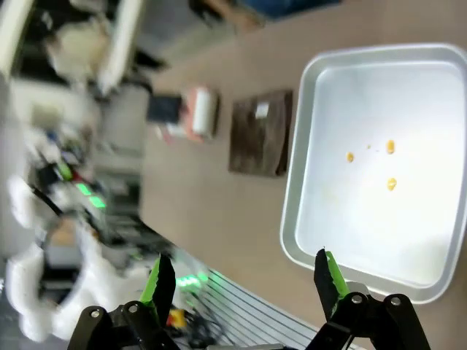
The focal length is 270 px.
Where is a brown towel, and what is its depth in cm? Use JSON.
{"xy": [261, 117], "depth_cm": 52.8}
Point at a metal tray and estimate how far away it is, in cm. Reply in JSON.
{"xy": [395, 240], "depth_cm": 32.4}
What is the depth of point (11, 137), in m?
3.87
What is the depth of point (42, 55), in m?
3.97
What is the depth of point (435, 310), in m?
0.26
